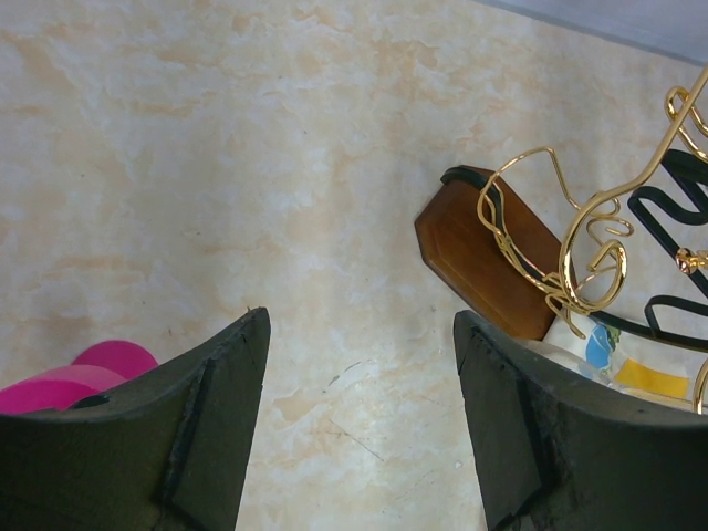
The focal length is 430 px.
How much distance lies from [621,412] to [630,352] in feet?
1.781

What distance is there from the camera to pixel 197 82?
15.63 inches

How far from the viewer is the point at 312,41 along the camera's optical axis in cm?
43.6

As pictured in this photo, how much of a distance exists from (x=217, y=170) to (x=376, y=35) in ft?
0.743

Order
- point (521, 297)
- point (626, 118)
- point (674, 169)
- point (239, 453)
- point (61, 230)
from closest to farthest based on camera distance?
1. point (239, 453)
2. point (674, 169)
3. point (61, 230)
4. point (521, 297)
5. point (626, 118)

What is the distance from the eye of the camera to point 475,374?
0.122m

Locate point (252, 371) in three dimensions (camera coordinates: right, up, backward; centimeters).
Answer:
(-3.2, -3.1, -12.8)

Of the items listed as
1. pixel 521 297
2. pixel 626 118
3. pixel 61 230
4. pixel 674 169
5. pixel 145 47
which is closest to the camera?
pixel 674 169

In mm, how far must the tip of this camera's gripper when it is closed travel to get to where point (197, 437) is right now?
73

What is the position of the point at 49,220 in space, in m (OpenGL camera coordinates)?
(-0.256, 0.038, -0.353)

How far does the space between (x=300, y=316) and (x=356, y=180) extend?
150 mm

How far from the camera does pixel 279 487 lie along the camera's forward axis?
0.409 meters

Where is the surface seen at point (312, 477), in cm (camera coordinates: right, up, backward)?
(-4.6, -20.6, -42.0)

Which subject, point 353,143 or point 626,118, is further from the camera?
point 626,118

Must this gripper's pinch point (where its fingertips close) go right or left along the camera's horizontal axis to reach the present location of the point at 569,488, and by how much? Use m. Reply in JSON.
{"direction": "right", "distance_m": 0.032}

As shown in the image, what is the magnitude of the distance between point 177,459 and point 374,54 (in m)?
0.464

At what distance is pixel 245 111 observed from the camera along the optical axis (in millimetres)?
411

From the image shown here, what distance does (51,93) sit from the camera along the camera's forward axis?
14.02 inches

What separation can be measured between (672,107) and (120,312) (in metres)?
0.412

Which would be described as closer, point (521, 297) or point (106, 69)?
point (106, 69)

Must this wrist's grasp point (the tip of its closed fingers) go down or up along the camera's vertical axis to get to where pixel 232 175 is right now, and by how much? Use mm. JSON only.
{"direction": "up", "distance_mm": 104}

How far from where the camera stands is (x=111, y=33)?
37.4cm

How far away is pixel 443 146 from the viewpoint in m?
0.483

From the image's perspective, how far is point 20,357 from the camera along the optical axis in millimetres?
342

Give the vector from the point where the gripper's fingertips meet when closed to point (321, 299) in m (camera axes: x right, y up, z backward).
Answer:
(-0.039, -0.014, -0.280)

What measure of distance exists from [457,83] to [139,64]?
0.328 m

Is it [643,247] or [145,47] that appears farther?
[643,247]
